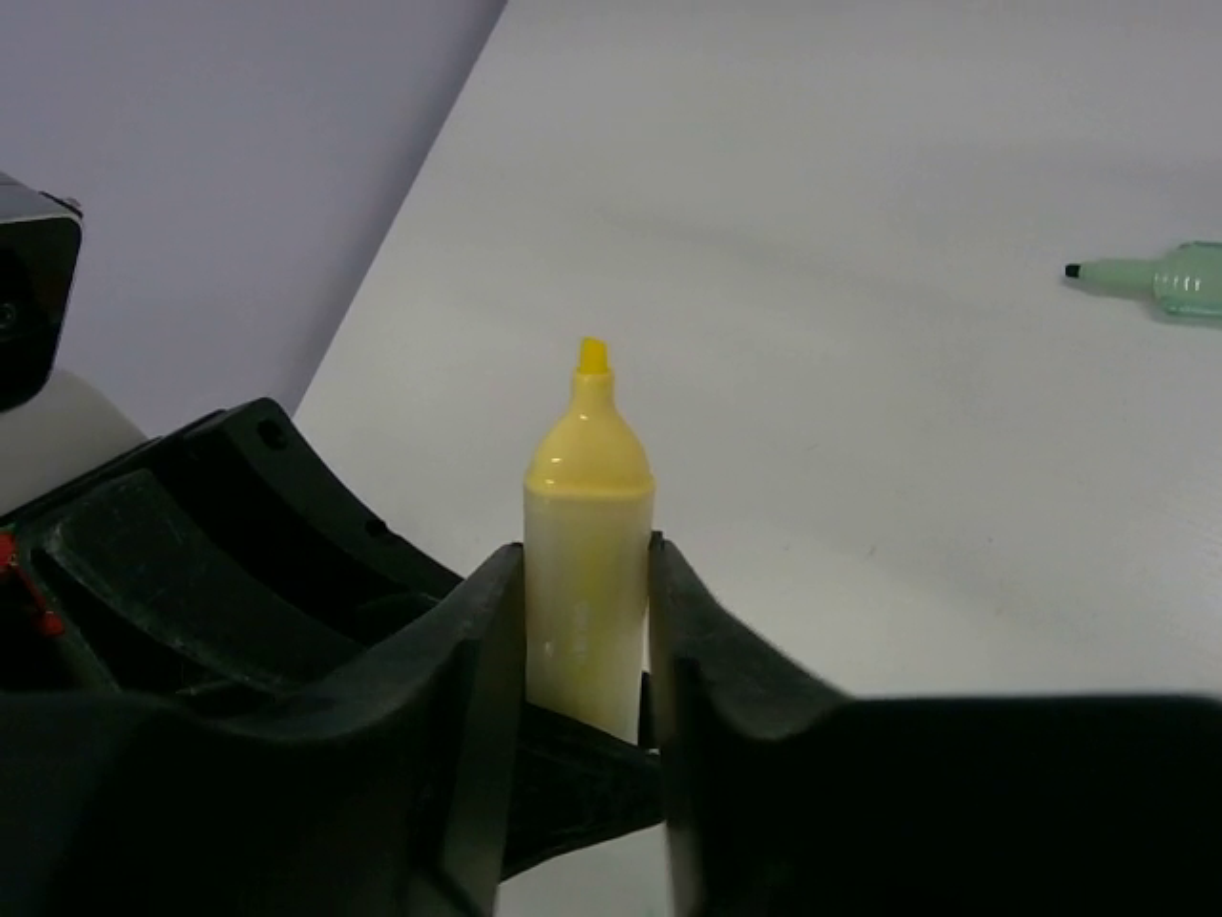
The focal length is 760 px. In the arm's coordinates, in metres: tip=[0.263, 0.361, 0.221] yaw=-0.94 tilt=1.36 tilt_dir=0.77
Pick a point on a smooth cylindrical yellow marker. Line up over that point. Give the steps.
Smooth cylindrical yellow marker: pixel (587, 476)
Where the gripper would land: (588, 561)
Offset right in the image ≈ 0.014 m
Offset up in the image ≈ 0.009 m
Image right, in the arm's axes = (cos(yaw), sin(yaw)) = (cos(-0.94), sin(-0.94)) = (0.590, -0.808)
Image up, in the arm's axes = (-sin(yaw), cos(yaw)) = (0.808, 0.590)
Move = offset right × image right + offset up × image up = 0.014 × (0.590, -0.808) + 0.009 × (0.808, 0.590) = (0.016, -0.006) m
Target = tip + move = (0.263, 0.361) + (0.016, -0.006) = (0.279, 0.355) m
Distance to move = √(0.016² + (-0.006)²) = 0.017 m
Already lined up (within 0.02 m)? 0.017 < 0.02, so yes
